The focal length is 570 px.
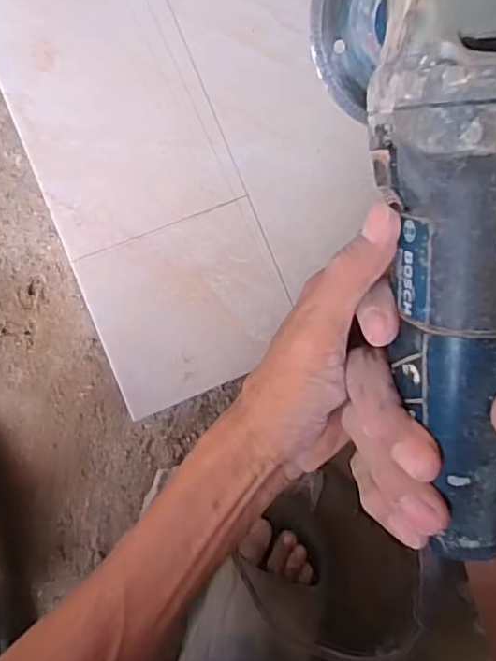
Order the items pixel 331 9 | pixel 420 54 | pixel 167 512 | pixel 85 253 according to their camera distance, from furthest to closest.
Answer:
1. pixel 85 253
2. pixel 167 512
3. pixel 331 9
4. pixel 420 54

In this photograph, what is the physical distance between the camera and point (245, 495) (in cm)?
30.3

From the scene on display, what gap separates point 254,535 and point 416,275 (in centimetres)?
40.3

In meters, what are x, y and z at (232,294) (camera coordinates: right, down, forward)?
(-0.015, -0.033, 0.509)

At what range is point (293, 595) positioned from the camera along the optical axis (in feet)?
1.87

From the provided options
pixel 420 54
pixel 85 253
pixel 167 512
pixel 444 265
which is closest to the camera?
pixel 420 54

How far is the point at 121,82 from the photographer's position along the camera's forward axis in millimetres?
494

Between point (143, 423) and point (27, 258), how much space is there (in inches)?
8.24

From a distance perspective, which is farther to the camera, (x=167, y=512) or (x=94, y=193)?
(x=94, y=193)

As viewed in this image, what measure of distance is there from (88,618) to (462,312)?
231mm

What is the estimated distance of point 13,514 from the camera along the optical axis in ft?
1.81

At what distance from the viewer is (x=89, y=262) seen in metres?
0.48

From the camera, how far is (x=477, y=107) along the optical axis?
19.2 cm

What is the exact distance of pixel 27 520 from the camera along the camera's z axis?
55.7cm

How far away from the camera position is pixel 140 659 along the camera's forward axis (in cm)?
30.4

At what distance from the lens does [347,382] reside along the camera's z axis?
0.894 feet

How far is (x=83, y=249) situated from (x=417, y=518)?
348 mm

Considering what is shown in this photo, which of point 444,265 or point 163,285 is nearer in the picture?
point 444,265

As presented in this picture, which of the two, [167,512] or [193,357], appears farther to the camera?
[193,357]

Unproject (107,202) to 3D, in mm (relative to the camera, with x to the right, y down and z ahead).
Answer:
(-126, -115, 492)

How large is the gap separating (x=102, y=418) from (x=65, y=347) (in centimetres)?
8.3

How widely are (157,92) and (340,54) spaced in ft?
0.93

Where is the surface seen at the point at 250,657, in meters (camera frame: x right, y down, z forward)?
(0.000, 0.288, 0.527)
